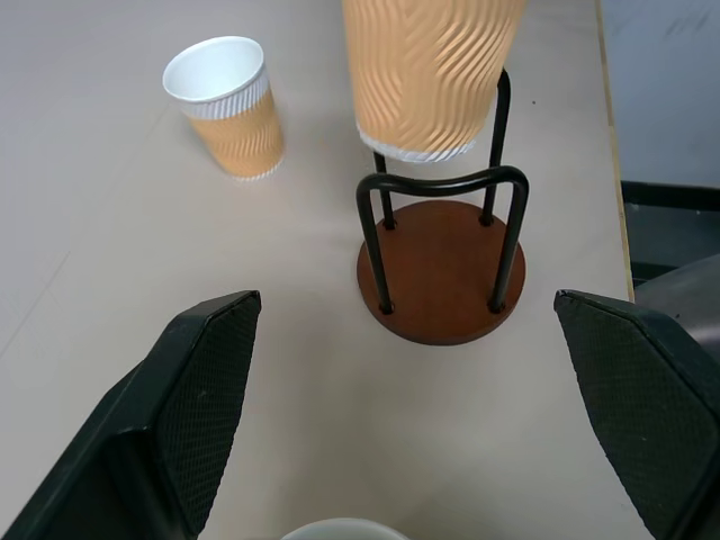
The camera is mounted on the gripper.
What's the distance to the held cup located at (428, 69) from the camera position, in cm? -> 14.9 cm
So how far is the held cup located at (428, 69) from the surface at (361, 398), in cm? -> 17.1 cm
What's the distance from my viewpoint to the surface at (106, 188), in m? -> 0.369 m
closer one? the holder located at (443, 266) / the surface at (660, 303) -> the holder located at (443, 266)
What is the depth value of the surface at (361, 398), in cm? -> 24.6 cm
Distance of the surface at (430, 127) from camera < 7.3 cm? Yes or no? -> no
